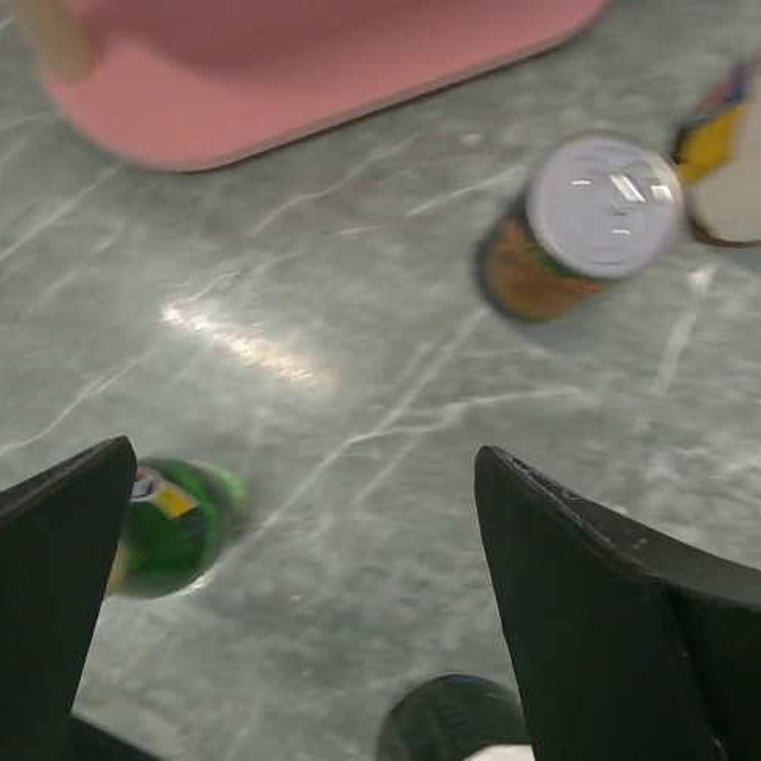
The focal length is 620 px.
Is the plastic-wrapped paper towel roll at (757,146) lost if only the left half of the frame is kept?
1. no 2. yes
2.
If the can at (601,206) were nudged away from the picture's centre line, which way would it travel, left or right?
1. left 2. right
2.
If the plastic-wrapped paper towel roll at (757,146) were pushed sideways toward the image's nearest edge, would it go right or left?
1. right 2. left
1.
